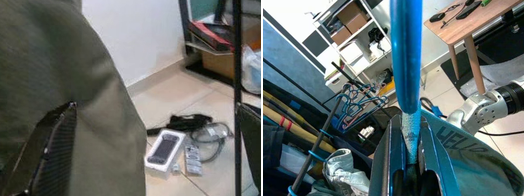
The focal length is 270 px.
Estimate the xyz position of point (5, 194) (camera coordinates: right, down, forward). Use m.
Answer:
(-0.031, 0.024, 0.070)

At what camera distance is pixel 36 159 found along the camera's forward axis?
0.078 m

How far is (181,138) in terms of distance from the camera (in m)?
1.165

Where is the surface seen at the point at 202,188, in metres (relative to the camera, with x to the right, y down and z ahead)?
(0.280, 0.347, 1.064)

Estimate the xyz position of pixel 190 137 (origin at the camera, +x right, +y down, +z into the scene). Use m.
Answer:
(0.264, 0.173, 1.188)

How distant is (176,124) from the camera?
1232 millimetres

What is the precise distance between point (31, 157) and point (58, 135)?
0.013 m

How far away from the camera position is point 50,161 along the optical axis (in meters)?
0.082

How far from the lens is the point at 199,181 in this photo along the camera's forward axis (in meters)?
1.080

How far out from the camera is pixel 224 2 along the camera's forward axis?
560mm

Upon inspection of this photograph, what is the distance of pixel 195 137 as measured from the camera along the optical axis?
46.67 inches

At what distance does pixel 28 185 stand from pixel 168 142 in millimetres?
1124

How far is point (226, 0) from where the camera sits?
56.2cm

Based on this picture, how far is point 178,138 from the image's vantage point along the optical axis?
3.834 feet
